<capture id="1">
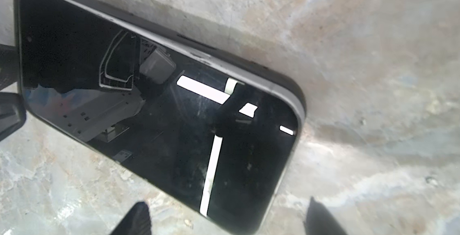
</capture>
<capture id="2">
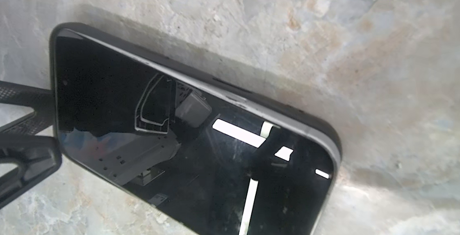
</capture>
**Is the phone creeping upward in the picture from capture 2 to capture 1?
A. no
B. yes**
B

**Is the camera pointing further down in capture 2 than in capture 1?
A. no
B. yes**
A

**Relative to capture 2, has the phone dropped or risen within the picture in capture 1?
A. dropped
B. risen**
B

